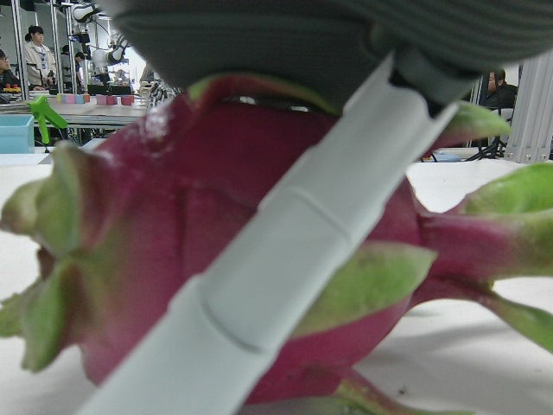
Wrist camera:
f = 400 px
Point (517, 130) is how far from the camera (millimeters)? 659
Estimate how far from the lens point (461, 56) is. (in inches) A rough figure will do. 3
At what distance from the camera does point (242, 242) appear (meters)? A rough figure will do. 0.07
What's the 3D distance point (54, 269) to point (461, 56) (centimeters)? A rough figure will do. 9
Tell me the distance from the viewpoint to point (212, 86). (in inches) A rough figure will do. 4
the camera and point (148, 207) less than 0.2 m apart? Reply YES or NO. YES
